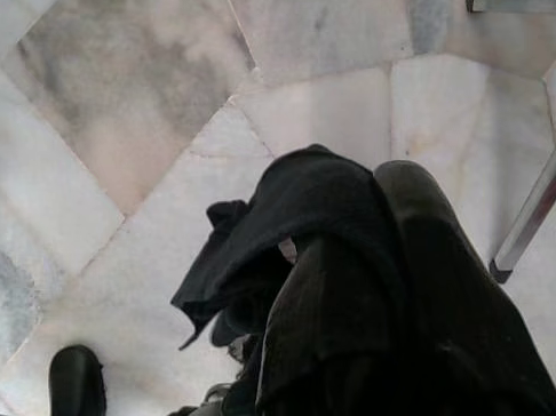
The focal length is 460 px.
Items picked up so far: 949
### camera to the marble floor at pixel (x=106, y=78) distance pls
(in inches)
27.2

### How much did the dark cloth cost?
I can't tell its price from a photo.

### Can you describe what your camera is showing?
I'm looking down at a floor of pale, veined stone pieces, with dark gripper fingers in the foreground, a crumpled dark cloth by them and a metal leg at the right.

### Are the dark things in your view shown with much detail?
No, they're so dark that much of their detail is lost in shadow.

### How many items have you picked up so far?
949 items

